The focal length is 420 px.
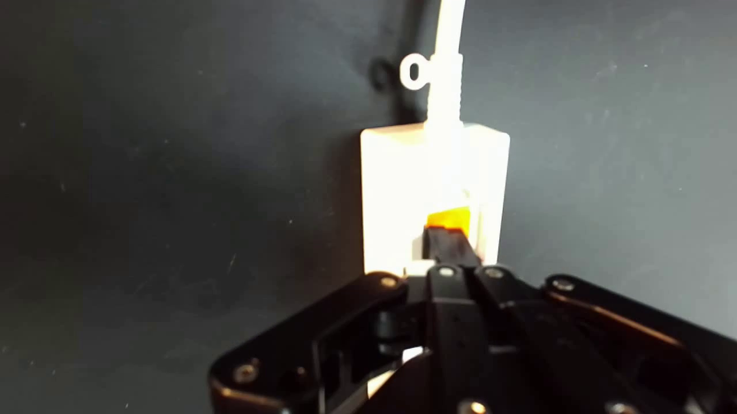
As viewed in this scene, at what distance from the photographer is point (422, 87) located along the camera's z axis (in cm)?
19.2

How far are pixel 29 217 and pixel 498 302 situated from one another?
0.156 m

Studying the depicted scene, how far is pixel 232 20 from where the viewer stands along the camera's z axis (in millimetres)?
151

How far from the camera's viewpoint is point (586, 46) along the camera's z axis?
0.746ft

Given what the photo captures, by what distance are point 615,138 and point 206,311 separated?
0.252 metres

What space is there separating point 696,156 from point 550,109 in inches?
6.37

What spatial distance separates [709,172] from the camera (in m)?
0.324

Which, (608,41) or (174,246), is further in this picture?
(608,41)

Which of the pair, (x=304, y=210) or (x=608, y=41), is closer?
(x=304, y=210)

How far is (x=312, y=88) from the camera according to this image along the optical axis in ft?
0.562

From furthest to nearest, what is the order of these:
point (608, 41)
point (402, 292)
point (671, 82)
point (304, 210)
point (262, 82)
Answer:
point (671, 82), point (608, 41), point (304, 210), point (262, 82), point (402, 292)

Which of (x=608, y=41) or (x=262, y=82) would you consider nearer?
(x=262, y=82)

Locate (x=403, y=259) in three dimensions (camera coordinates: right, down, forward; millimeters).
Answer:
(14, 22, 183)

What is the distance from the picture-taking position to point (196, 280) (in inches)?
6.99

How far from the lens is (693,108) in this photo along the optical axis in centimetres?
28.9

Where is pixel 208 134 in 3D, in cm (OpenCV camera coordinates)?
(-6.2, -2.8, 16.0)

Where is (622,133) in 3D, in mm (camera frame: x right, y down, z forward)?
(157, -48, 264)

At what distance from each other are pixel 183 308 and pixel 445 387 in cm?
14.1

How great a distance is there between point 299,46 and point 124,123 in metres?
0.069

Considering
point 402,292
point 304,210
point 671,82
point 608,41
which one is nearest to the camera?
point 402,292

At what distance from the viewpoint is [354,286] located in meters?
0.118

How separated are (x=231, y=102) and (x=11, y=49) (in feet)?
0.213

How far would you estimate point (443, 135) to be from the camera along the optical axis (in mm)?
172
